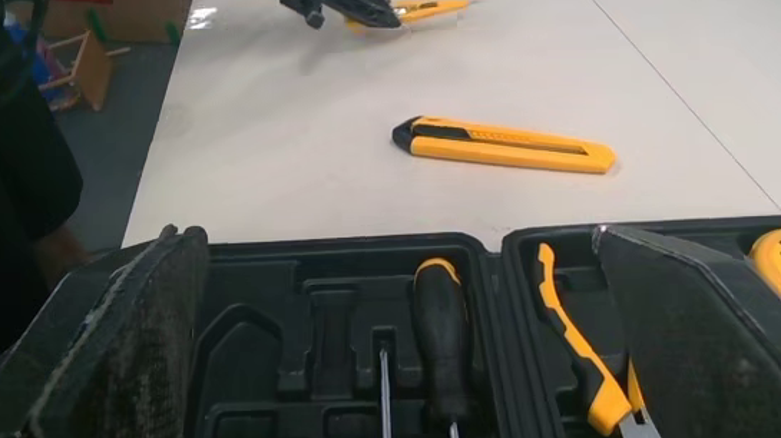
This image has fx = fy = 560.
Prompt: longest dimension the knife
A rough figure will do.
Response: around 15 centimeters

Prompt: Depth estimate for the knife, please. A rough figure will do.
Response: around 37 centimeters

